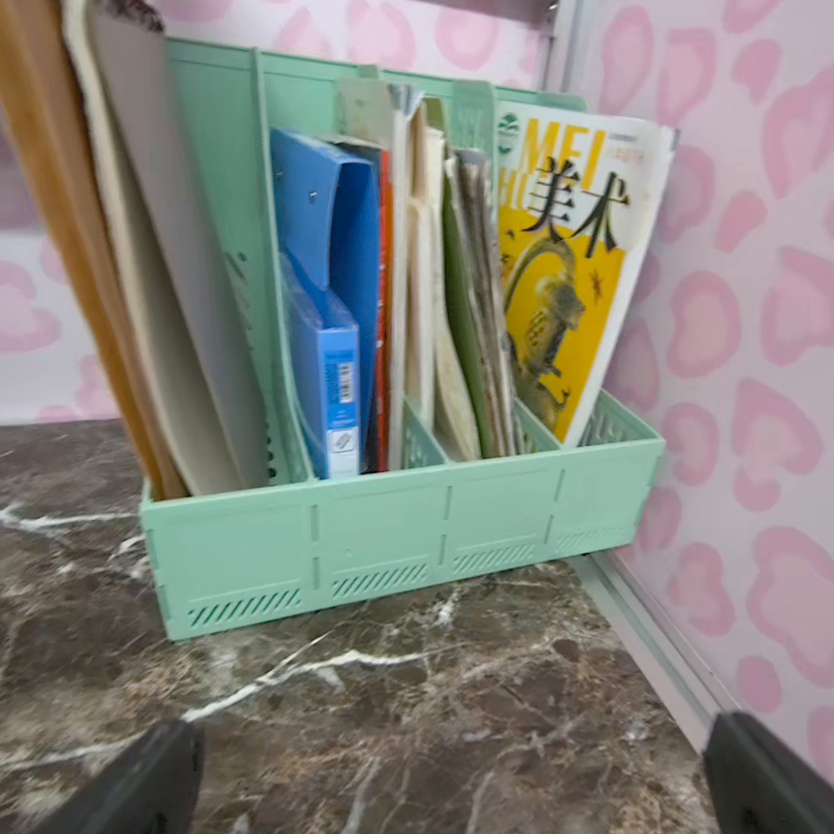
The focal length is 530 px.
* **forward gap from the fingertips along the approach axis to the mint-green file organizer at (x=400, y=536):** 20.4 cm
* **the mint-green file organizer at (x=400, y=536) offset from gripper (L/R):** left 3.1 cm
